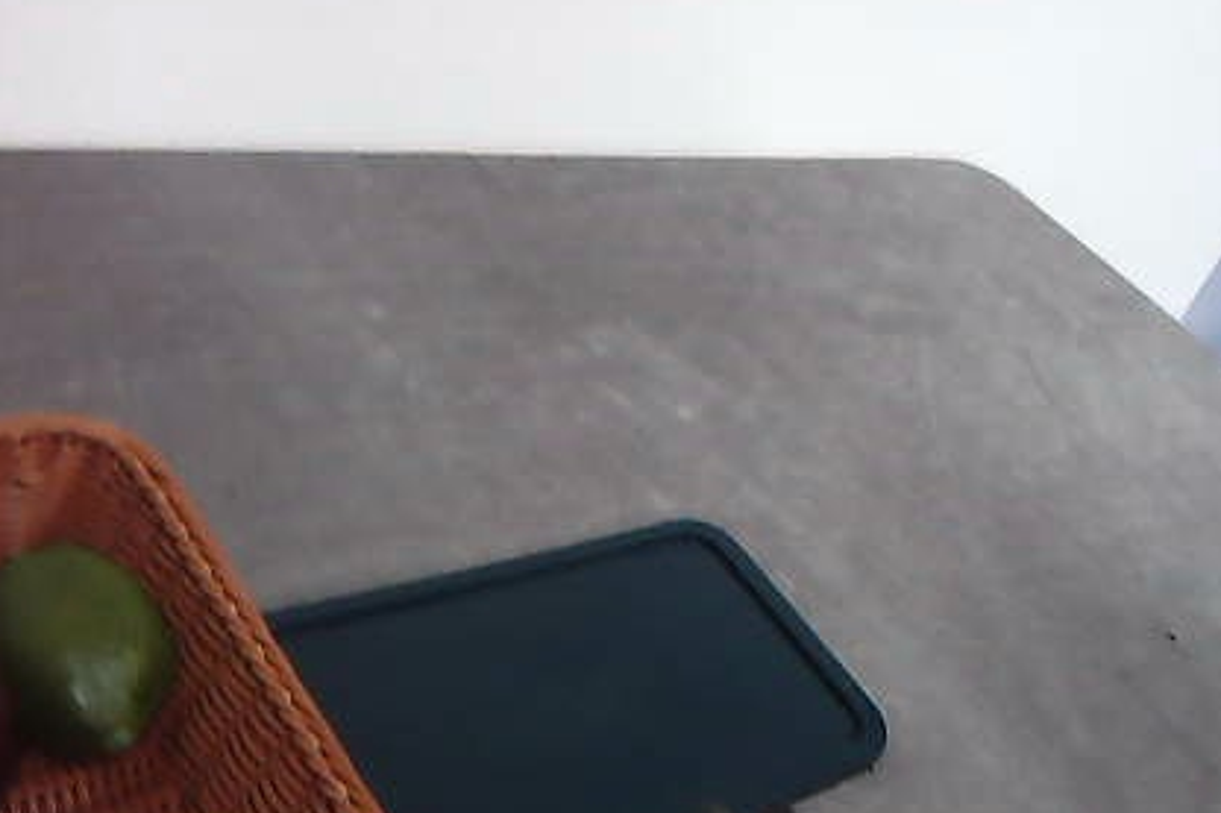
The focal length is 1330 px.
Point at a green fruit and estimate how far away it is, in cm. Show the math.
Position in the image: (83, 647)
Opposite edges: (27, 553), (132, 743)
Span in pixels = √((132 − 27)² + (743 − 553)²) = 217 px
Physical span ≈ 7.3 cm
Depth = focal length × physical span ÷ span in pixels = 1330 × 7.3 ÷ 217 = 44.7 cm
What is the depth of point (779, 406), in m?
0.82
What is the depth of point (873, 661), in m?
0.67
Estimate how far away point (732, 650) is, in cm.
63.0
